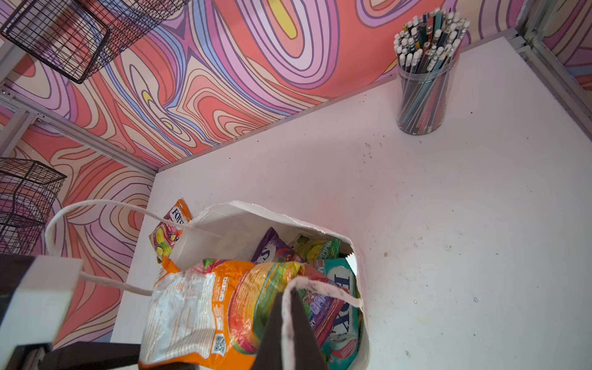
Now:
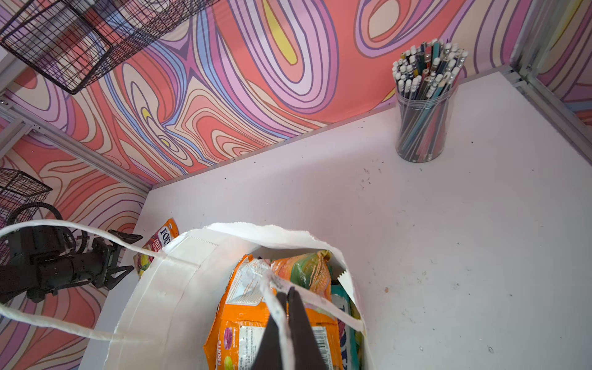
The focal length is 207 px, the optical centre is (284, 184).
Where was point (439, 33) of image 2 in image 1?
[441, 1]
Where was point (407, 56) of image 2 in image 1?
[409, 28]
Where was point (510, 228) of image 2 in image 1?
[501, 194]
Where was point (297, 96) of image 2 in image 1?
[297, 72]
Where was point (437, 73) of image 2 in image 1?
[438, 46]
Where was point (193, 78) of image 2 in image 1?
[192, 57]
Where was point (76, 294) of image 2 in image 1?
[101, 271]
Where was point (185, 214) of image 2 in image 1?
[194, 194]
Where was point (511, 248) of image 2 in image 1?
[500, 212]
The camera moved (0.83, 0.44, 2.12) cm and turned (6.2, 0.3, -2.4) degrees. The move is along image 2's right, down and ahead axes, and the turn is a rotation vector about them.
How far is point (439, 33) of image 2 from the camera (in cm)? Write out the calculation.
Match in image 1: (441, 1)
Lens distortion: small, but non-square pixels can throw off triangulation
Depth ≈ 42.2 cm
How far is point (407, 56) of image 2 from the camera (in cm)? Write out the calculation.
Match in image 1: (409, 28)
Lens distortion: small, but non-square pixels can throw off triangulation
Depth ≈ 32.4 cm
